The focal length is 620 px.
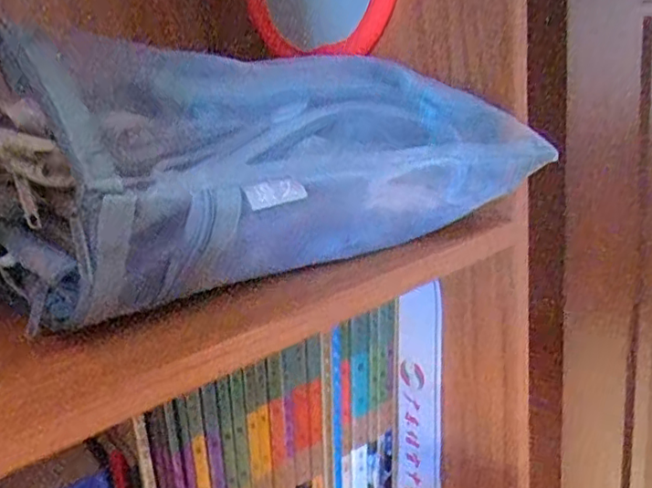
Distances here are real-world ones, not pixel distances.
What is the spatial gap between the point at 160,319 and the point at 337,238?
0.287 feet

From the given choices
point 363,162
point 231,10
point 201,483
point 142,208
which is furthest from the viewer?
point 231,10

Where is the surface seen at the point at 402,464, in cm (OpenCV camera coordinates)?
(6.1, 17.8, 49.1)

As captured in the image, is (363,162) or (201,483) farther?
(201,483)

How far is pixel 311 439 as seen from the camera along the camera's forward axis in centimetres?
40.2

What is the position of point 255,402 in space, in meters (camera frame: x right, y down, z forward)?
(-0.042, 0.095, 0.365)

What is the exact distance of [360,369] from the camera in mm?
420

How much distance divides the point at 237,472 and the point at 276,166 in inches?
8.37

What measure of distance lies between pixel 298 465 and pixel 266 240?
0.663 ft

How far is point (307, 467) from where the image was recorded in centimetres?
40.2

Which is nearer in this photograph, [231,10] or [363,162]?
[363,162]

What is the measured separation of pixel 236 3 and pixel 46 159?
0.289 meters

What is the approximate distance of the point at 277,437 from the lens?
1.249ft

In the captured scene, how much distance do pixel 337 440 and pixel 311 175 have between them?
9.41 inches

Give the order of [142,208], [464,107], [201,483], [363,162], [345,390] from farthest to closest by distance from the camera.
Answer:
[345,390]
[201,483]
[464,107]
[363,162]
[142,208]

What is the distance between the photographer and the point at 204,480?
348 mm

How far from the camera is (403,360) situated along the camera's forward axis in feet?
1.488

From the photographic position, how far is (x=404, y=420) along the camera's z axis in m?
0.475

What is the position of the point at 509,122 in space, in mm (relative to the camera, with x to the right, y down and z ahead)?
(93, -62, 321)

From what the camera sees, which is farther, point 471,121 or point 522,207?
point 522,207

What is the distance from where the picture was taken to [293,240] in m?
0.271

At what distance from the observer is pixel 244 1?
0.462 metres

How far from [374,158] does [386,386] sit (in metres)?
0.219
